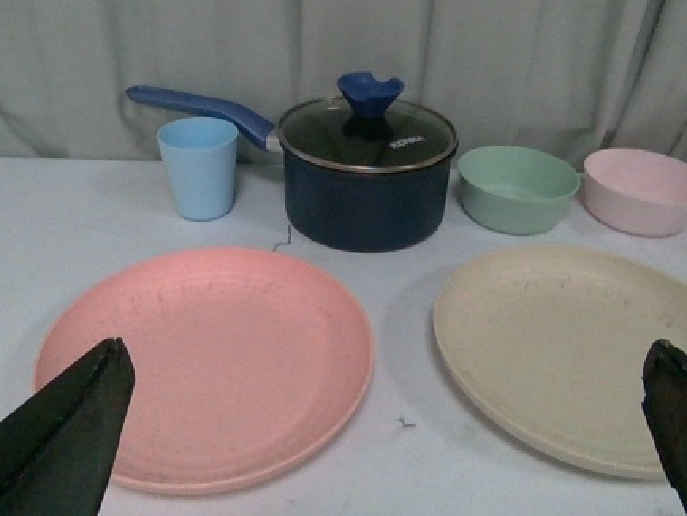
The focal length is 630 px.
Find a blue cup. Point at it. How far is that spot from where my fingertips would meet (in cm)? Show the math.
Where the fingertips would meet: pixel (371, 345), depth ≈ 10.2 cm
Blue cup: pixel (198, 146), depth ≈ 63.5 cm
Forward = object depth − fingertip depth = 63.5 − 10.2 = 53.3 cm
Right of the fingertips ≈ -12.7 cm
Down from the fingertips ≈ -8.7 cm
Straight-line distance = √(forward² + right² + down²) = √(53.3² + (-12.7)² + (-8.7)²) = 55.5 cm
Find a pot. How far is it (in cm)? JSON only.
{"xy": [377, 132], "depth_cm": 58.1}
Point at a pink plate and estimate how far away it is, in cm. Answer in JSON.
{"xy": [247, 341], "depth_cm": 47.1}
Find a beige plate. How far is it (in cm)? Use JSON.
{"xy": [546, 328], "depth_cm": 48.7}
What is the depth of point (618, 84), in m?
0.64
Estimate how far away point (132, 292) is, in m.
0.49
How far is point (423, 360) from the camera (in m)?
0.47
